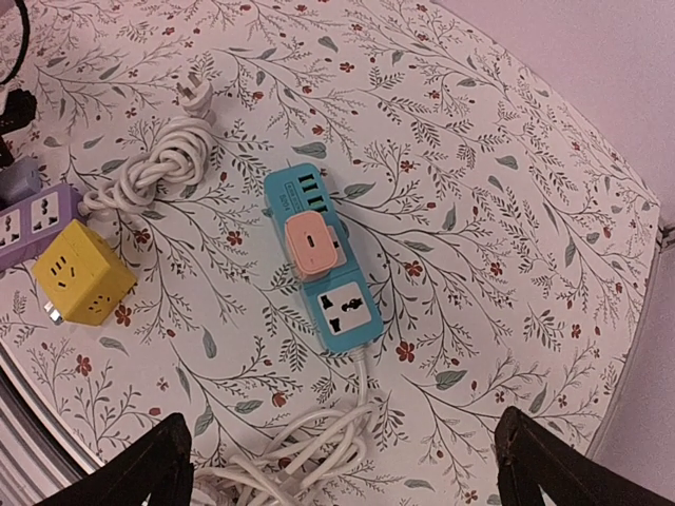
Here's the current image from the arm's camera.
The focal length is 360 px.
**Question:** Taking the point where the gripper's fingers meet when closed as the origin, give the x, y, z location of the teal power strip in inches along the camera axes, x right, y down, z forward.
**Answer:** (-0.3, -0.9, 7.3)

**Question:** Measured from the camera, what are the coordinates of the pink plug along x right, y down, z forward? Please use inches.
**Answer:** (-0.7, -0.3, 9.5)

